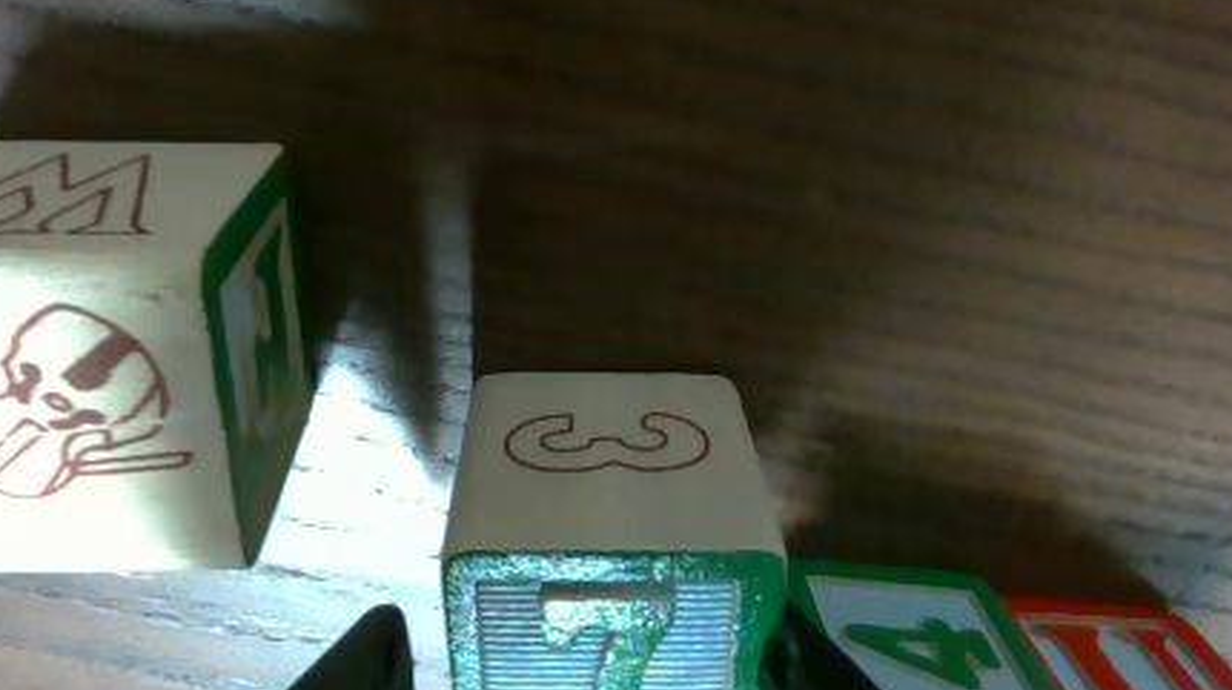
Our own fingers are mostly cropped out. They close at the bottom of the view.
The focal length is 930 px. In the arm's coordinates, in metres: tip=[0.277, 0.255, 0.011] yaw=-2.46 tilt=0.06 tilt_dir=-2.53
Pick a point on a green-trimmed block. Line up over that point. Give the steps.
Green-trimmed block: at (915, 619)
Where the gripper would land: (565, 683)
Error right in the image ≈ 0.043 m
Error up in the image ≈ -0.005 m (measured parallel to the ground, though from here the point appears above the landing spot)
Image right, in the arm's axes = (cos(yaw), sin(yaw)) = (cos(-2.46), sin(-2.46)) = (-0.777, -0.630)
Image up, in the arm's axes = (-sin(yaw), cos(yaw)) = (0.630, -0.777)
Move = error right × image right + error up × image up = 0.043 × (-0.777, -0.630) + (-0.005) × (0.630, -0.777) = (-0.037, -0.023) m
Goal = tip + move = (0.277, 0.255) + (-0.037, -0.023) = (0.240, 0.232) m
Distance to move = √((-0.037)² + (-0.023)²) = 0.044 m
Lined up already (within 0.02 m)? 0.044 ≥ 0.02, so no
